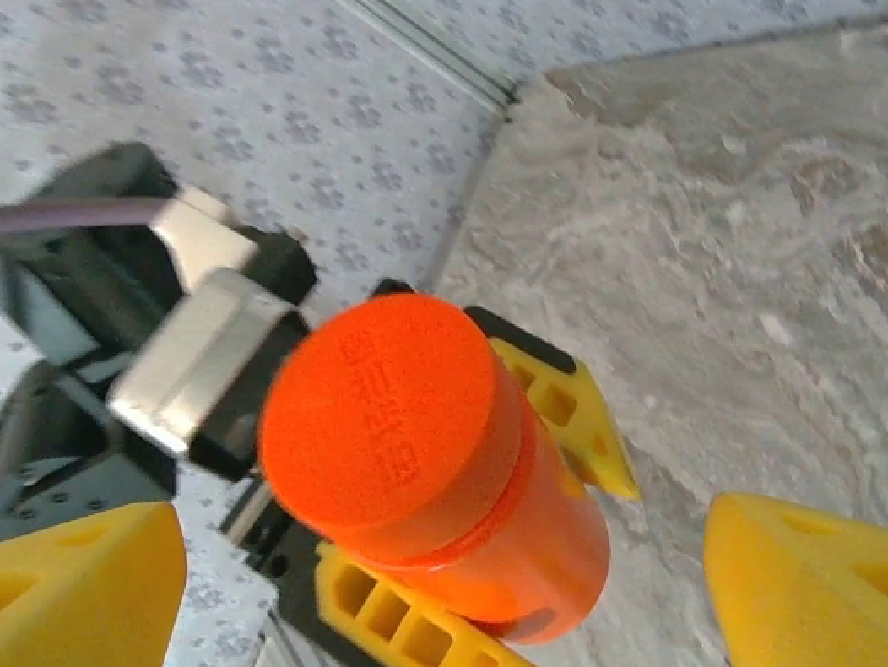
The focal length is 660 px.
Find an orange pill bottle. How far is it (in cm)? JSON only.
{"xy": [406, 444], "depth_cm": 11.5}
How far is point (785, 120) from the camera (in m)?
0.54
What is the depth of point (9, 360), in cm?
67.1
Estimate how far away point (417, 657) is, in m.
0.16
